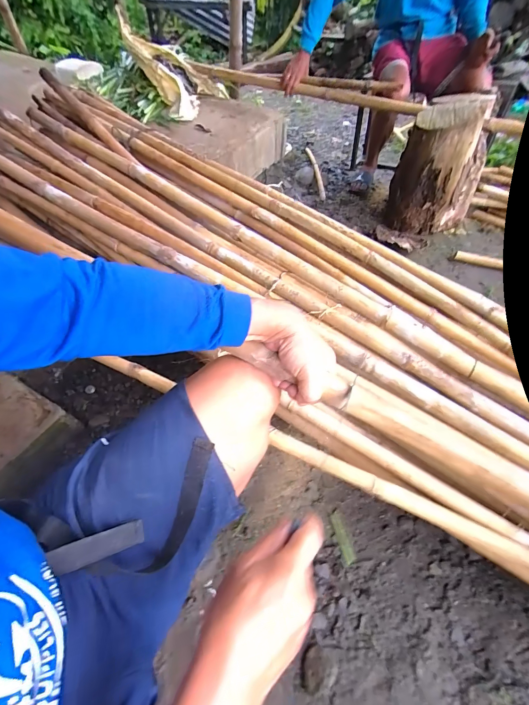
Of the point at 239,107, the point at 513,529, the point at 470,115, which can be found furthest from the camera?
the point at 239,107

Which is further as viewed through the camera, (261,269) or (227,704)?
(261,269)

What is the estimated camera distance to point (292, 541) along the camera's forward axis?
0.929 feet

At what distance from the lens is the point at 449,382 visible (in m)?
0.568

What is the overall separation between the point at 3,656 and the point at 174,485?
172 millimetres

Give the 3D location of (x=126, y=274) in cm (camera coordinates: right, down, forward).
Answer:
(-13.2, -7.4, 29.3)

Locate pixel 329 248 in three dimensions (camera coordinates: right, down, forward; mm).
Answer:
(160, -257, 758)

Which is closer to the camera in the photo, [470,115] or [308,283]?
[308,283]

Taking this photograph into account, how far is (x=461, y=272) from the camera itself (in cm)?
119.4

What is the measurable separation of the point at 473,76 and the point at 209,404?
1677 millimetres

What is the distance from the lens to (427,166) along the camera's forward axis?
42.62 inches

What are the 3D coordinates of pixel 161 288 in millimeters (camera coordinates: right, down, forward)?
(-103, -65, 308)

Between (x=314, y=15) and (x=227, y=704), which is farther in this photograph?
(x=314, y=15)

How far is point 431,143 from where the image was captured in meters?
1.028

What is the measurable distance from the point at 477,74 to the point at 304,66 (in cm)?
68.5

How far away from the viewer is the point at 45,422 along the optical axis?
2.340 feet

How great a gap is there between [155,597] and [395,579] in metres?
0.482

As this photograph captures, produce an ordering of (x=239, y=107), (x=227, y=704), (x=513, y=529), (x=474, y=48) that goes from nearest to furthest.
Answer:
(x=227, y=704)
(x=513, y=529)
(x=474, y=48)
(x=239, y=107)

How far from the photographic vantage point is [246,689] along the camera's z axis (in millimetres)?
224

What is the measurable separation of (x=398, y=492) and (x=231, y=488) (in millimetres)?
297

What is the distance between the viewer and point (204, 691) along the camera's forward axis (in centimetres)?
21.4

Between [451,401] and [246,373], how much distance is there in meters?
0.403

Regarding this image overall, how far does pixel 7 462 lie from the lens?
2.168 ft
